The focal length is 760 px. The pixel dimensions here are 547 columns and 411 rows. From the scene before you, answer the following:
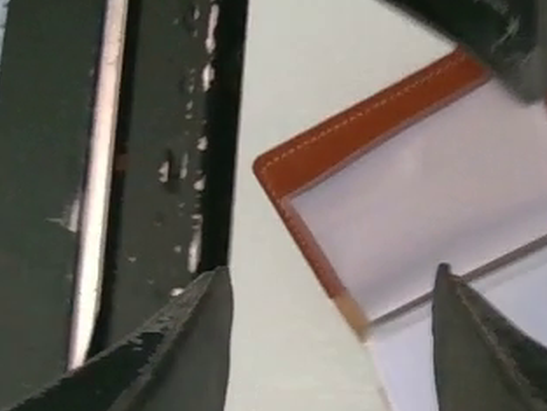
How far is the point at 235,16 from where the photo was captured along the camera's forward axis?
1.122 ft

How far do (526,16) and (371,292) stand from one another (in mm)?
110

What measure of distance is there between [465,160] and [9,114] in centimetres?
22.7

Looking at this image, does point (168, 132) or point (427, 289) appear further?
point (168, 132)

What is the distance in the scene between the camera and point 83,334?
337mm

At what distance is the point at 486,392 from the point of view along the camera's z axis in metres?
0.095

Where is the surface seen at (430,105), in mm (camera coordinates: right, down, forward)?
(56, -35, 262)

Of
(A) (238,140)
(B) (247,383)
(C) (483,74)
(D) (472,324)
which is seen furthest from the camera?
(A) (238,140)

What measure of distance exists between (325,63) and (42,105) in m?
0.142

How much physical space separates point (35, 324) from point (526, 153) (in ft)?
0.740

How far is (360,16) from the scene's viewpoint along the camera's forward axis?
0.313 metres

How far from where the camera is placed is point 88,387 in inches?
3.62

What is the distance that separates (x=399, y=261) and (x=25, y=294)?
0.591 feet

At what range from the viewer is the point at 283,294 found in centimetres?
30.5

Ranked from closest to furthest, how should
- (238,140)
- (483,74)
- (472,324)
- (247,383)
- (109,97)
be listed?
(472,324) → (483,74) → (247,383) → (238,140) → (109,97)

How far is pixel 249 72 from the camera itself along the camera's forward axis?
1.084 feet

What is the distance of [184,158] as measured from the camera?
33.4cm

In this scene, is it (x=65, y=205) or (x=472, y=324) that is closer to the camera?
(x=472, y=324)

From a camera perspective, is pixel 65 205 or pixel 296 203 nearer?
pixel 296 203

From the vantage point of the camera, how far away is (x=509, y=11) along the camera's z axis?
20.9 centimetres

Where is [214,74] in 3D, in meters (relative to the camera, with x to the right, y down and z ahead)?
(-0.026, -0.058, 0.337)

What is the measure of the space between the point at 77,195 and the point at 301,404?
0.140 meters

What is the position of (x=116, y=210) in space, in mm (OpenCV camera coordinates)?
(-69, 2, 344)
